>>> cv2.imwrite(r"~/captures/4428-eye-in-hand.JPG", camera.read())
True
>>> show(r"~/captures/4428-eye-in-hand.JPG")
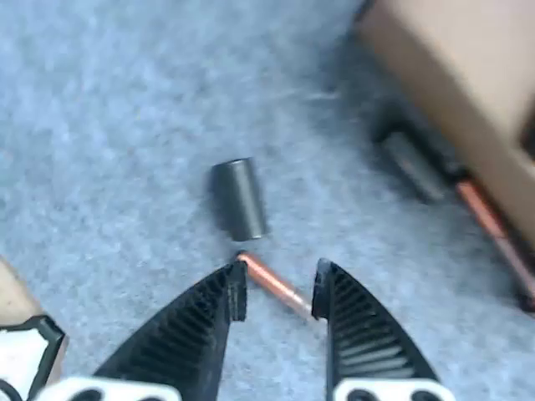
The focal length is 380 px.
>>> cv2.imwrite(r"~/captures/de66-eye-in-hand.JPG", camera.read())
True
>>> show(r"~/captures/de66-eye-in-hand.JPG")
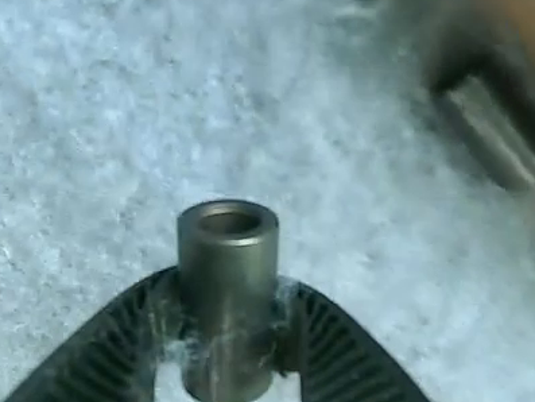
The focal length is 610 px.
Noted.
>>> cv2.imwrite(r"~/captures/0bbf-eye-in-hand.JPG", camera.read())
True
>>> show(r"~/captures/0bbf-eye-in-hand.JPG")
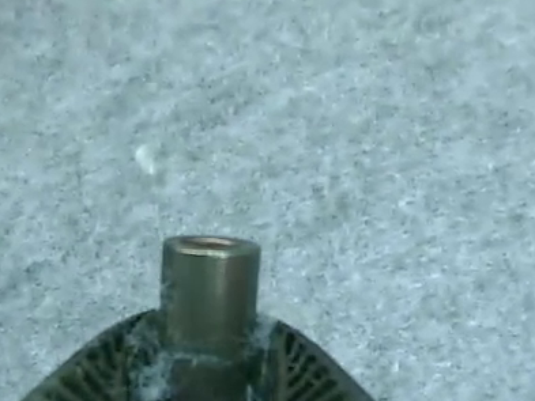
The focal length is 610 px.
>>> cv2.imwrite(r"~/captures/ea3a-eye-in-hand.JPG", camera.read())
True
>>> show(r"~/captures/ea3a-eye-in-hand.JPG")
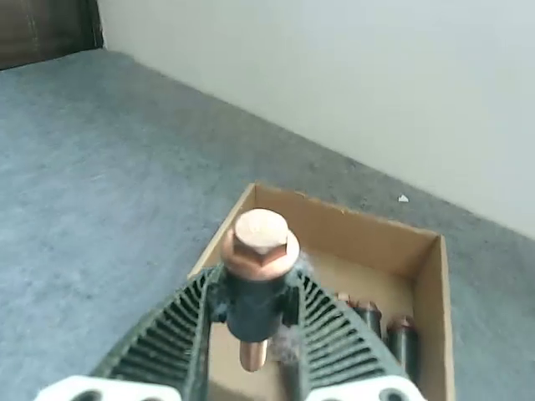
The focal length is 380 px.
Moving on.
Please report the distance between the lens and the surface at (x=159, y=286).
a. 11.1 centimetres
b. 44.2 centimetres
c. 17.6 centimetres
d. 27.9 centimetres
d

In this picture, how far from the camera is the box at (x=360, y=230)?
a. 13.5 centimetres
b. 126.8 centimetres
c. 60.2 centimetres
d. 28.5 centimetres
d

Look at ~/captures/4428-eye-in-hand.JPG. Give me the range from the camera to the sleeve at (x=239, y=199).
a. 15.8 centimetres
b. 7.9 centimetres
a

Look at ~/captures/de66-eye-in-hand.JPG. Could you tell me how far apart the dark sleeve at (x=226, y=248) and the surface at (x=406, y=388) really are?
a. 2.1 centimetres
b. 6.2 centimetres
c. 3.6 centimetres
c

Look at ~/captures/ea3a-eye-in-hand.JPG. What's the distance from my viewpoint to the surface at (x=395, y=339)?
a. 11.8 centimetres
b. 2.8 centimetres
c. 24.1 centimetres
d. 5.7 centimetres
c

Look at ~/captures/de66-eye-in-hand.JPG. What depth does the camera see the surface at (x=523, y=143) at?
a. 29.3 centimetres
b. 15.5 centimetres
b

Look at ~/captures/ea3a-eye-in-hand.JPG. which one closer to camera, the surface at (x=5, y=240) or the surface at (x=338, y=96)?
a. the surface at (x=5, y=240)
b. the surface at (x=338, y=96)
a

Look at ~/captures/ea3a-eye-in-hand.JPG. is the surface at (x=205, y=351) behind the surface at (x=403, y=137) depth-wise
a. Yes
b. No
b

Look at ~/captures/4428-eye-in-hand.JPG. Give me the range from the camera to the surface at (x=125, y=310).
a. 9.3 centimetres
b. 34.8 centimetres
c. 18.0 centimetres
c

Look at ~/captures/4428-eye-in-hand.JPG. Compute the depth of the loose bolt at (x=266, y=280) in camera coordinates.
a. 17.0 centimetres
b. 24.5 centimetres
a

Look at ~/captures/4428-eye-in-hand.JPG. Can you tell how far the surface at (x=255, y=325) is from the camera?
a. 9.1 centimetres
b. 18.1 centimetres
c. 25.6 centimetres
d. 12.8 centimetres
b

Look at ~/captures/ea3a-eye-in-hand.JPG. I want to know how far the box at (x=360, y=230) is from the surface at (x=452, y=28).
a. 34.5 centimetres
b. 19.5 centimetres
b

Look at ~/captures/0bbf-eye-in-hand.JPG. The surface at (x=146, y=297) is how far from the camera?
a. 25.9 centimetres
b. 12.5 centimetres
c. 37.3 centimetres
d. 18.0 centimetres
d

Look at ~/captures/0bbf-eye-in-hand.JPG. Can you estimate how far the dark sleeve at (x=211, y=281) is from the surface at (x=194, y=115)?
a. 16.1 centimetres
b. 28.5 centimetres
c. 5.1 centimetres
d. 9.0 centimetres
d

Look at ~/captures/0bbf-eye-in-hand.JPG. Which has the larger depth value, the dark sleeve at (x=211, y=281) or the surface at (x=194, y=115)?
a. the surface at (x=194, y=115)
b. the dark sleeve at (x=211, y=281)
a

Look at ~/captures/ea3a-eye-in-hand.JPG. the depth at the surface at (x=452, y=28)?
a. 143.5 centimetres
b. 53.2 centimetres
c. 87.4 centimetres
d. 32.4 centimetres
d

